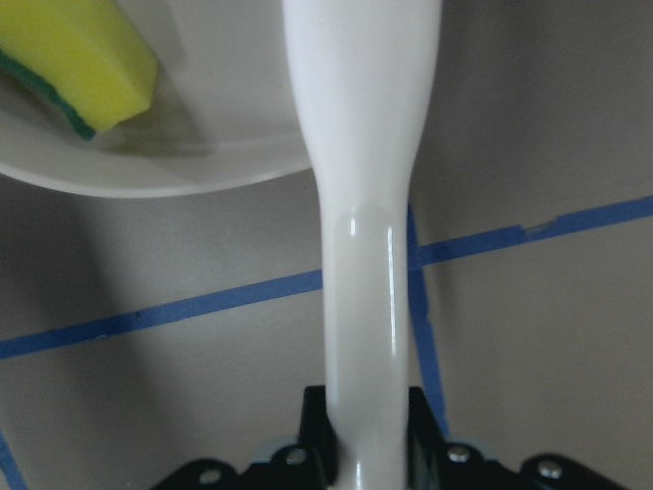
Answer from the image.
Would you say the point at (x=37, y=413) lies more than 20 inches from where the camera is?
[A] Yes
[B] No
[B] No
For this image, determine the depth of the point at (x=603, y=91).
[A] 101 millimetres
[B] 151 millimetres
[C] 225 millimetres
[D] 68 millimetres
[C] 225 millimetres
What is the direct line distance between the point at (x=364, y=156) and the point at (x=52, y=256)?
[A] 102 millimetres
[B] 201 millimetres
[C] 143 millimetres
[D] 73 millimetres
[B] 201 millimetres
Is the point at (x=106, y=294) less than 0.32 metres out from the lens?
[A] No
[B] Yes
[B] Yes
